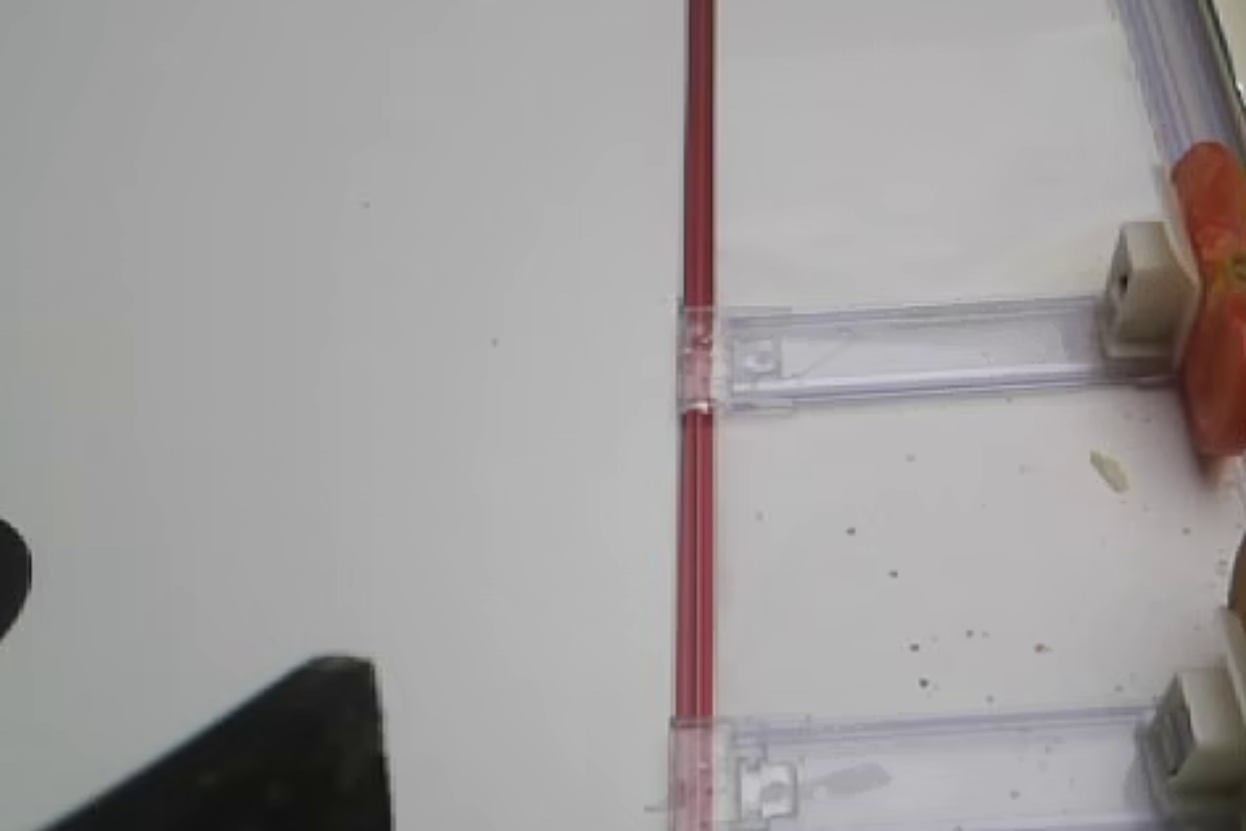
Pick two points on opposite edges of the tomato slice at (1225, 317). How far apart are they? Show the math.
Physical span ≈ 8.9 cm
Edges: (1219, 145), (1231, 454)
Span in pixels = sqrt((1231 - 1219)^2 + (454 - 145)^2) = 309 px
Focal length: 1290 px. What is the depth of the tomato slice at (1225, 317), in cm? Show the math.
Distance from the camera = focal length * physical span / span in pixels = 1290 * 8.9 / 309 = 37.2 cm
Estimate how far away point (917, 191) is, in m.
0.447
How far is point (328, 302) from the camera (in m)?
0.430
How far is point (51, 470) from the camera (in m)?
0.398
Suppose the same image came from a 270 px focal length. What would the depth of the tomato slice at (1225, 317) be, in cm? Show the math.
Distance from the camera = focal length * physical span / span in pixels = 270 * 8.9 / 309 = 7.8 cm
